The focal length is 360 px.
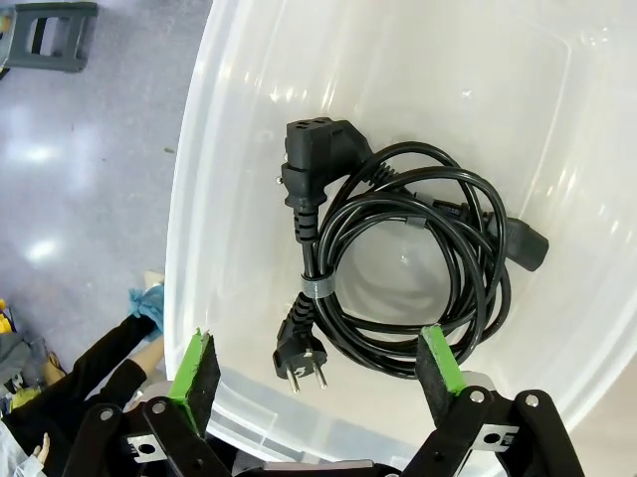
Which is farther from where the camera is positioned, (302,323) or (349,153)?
(302,323)

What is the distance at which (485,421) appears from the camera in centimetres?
8.8

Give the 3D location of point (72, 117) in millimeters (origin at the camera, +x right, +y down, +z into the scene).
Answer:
(-1143, -596, 1334)

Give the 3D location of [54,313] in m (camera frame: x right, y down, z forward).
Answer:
(-1.715, 0.443, 1.884)

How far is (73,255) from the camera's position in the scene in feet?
5.32

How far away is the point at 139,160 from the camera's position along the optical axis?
51.71 inches

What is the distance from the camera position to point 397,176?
18.6 cm

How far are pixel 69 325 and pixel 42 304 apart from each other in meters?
0.30

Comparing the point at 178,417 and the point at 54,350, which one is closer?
the point at 178,417

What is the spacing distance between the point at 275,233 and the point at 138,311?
53.61 inches

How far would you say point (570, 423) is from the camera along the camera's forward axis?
0.425ft

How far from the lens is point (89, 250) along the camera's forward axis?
5.161ft

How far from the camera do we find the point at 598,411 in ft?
0.81

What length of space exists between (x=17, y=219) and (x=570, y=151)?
2551mm

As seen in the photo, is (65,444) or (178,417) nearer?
(178,417)

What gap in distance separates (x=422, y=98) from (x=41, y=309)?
2.66 metres

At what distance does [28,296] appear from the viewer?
194.3 centimetres

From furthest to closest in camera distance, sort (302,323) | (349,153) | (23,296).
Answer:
1. (23,296)
2. (302,323)
3. (349,153)

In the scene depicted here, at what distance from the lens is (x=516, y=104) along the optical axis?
0.607 feet

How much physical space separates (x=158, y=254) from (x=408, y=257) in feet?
4.67

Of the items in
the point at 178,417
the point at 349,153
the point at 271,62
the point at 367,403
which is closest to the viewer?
the point at 178,417

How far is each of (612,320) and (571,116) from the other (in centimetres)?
12.7

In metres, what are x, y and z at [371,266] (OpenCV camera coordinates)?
(0.036, 0.014, 0.241)
